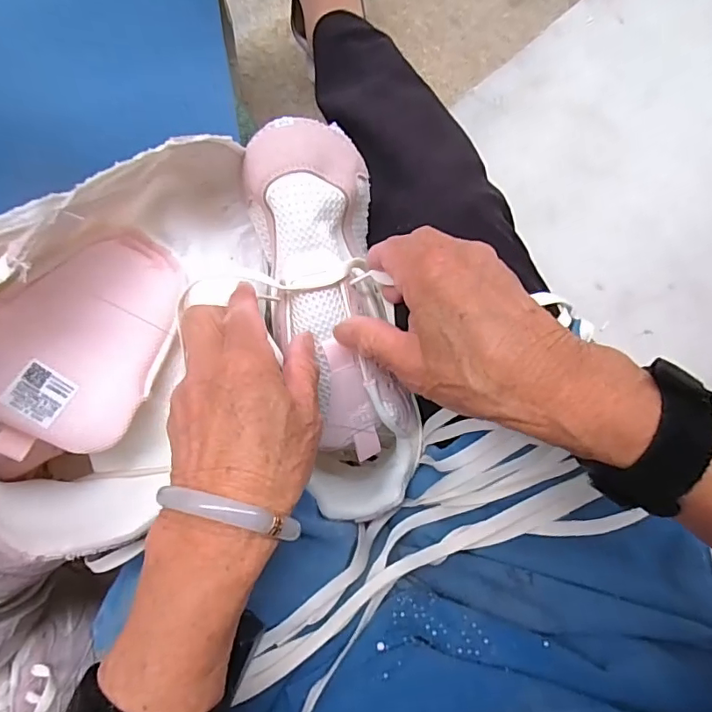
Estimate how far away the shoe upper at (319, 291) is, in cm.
31.8
